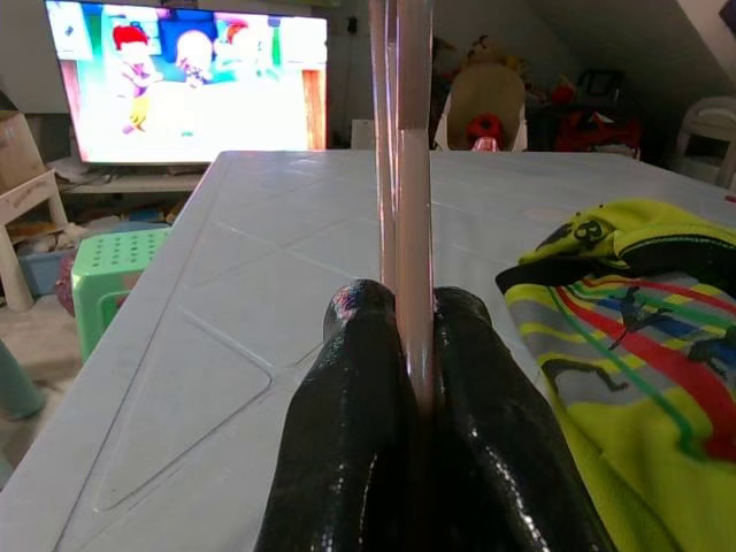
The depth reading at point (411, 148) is 3.5 inches.
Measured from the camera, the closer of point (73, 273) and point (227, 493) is point (227, 493).
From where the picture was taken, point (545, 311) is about 10.8 inches away.
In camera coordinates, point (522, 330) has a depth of 10.7 inches.
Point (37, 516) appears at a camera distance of 6.1 inches.
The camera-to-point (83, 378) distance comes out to 8.8 inches.
